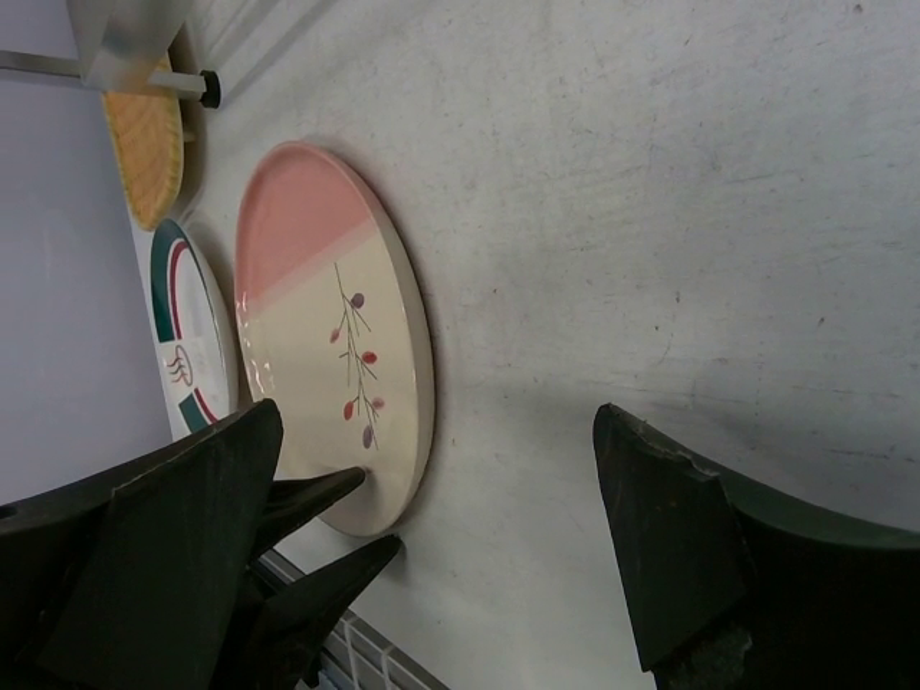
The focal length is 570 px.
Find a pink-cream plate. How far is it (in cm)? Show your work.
Location: (331, 312)
Edge pixels: (295, 142), (373, 534)
Span in the image = √((373 - 295)² + (534 - 142)²) = 400 px
True span ≈ 20.3 cm
Distance from the camera = focal length × true span / span in the image = 570 × 20.3 / 400 = 28.9 cm
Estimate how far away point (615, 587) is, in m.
0.185
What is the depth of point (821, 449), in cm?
12.8
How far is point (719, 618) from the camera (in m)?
0.079
